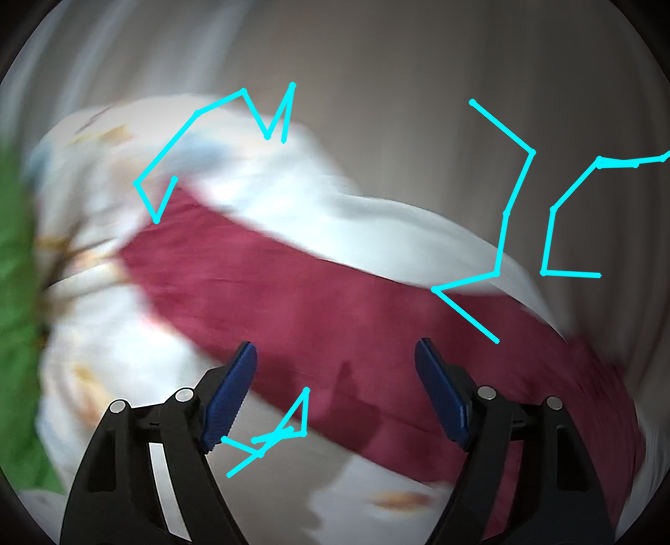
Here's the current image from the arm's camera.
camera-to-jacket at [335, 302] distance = 24.9 cm
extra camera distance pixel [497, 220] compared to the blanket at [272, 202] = 5.0 cm
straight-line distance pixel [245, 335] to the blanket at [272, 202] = 15.1 cm
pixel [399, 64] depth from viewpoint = 25.7 cm
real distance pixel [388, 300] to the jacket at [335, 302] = 5.5 cm
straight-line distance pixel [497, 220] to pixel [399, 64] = 26.3 cm
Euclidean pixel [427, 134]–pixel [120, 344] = 42.8 cm
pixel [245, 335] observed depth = 20.2 cm
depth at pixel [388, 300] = 26.1 cm
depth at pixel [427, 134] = 31.2 cm
